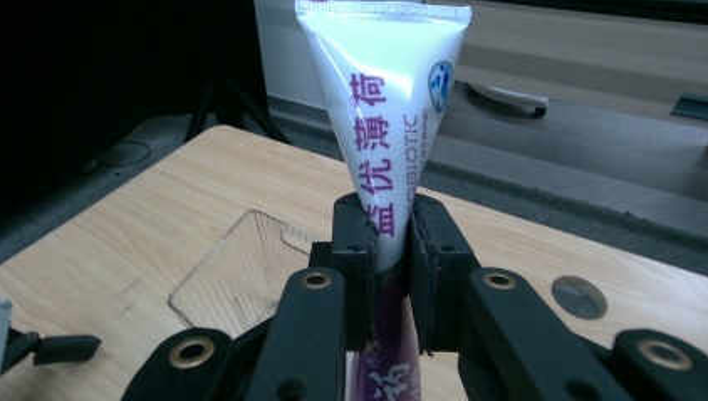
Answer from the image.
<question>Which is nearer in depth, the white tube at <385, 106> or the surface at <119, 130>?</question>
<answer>the white tube at <385, 106></answer>
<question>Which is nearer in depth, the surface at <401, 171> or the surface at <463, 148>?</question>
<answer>the surface at <401, 171></answer>
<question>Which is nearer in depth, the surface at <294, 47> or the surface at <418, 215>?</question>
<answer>the surface at <418, 215></answer>
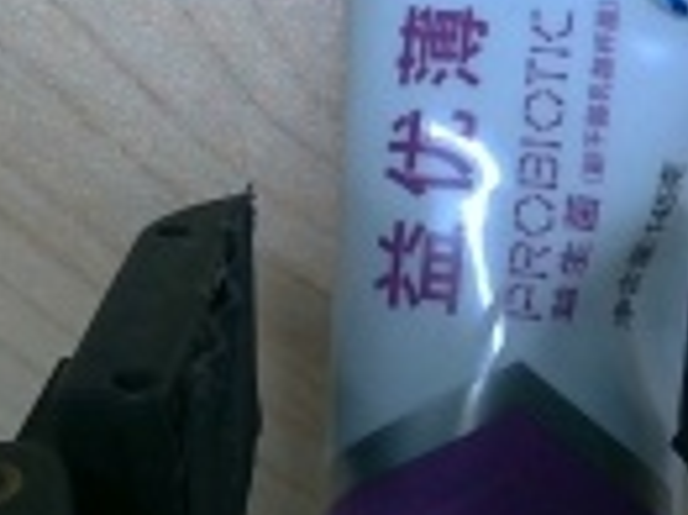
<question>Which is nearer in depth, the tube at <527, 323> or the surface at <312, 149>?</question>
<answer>the tube at <527, 323></answer>
